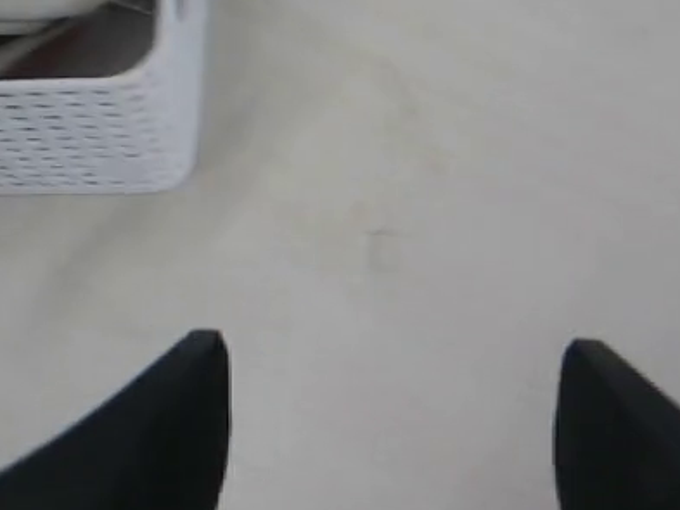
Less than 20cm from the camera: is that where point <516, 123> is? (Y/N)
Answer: N
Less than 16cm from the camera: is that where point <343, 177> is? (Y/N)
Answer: N
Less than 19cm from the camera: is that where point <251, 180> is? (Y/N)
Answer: N
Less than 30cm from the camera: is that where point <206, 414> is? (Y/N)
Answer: Y
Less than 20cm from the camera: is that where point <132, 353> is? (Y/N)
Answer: N
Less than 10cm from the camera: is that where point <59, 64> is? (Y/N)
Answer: N
